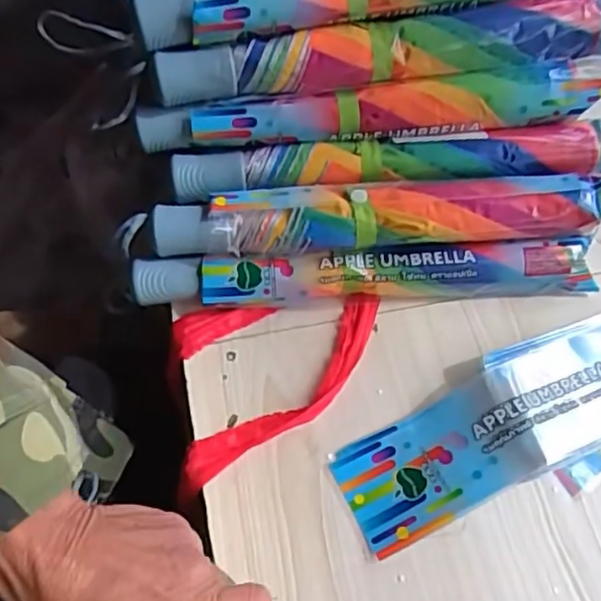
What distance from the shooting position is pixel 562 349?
0.475m

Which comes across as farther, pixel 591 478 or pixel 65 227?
pixel 65 227

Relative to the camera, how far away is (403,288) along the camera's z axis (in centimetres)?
50.1

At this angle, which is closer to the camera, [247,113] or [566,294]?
[247,113]

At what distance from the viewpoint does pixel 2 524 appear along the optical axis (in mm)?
315

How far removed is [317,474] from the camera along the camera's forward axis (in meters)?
0.444

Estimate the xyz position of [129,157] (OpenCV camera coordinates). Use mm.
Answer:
(-219, -183, 822)

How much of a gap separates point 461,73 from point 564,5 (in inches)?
3.62

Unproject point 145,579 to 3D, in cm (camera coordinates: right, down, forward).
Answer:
(-7.9, 14.2, 31.7)

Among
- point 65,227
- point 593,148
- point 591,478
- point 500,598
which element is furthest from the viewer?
point 65,227

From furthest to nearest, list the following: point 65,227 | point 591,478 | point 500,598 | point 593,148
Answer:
1. point 65,227
2. point 593,148
3. point 591,478
4. point 500,598

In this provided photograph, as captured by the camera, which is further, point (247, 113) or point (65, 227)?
point (65, 227)

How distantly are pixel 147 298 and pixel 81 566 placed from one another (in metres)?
0.212

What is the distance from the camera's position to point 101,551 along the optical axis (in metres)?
0.325

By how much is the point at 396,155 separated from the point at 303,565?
0.308 m

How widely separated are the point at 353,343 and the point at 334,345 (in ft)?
0.052

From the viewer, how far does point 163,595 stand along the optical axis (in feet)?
1.032

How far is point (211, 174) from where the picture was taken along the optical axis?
1.589ft

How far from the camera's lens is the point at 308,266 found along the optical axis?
47.9 cm

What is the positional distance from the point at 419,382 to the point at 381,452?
6.5 centimetres

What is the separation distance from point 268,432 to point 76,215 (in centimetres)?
55.7

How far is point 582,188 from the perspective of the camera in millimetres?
474

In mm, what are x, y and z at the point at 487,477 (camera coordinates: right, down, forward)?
(128, 121, 426)
